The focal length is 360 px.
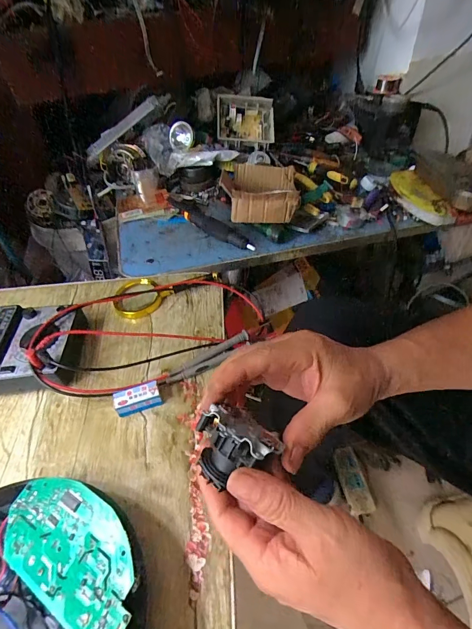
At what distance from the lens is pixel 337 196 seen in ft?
2.280

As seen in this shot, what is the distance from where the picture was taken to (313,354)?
28.3cm

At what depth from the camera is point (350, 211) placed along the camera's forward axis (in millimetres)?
642

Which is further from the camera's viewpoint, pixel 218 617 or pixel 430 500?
pixel 430 500

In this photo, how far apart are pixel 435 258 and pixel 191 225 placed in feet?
2.132

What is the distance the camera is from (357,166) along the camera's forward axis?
2.584 feet

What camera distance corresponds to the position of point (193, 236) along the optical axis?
62.4cm

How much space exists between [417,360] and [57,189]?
919 mm

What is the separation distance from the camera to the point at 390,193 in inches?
27.08

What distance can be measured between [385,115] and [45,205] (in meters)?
0.820

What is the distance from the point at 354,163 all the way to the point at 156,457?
723 mm

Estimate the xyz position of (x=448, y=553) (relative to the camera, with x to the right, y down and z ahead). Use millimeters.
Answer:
(364, 410, 615)

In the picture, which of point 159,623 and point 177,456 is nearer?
point 159,623

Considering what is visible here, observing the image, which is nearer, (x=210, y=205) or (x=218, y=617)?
(x=218, y=617)

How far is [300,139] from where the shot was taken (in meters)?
0.837

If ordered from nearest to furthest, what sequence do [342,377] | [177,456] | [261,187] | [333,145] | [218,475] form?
[218,475] → [342,377] → [177,456] → [261,187] → [333,145]

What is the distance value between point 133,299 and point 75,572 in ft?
1.040

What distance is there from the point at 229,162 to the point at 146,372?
1.616 feet

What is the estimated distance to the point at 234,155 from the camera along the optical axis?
2.371ft

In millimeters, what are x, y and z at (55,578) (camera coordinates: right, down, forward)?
(-136, 199, 271)

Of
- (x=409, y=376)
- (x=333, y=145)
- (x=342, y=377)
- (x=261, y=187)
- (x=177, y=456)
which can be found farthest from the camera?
(x=333, y=145)

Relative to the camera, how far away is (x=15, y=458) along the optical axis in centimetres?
37.6

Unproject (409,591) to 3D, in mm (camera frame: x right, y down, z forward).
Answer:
(95, 152, 196)
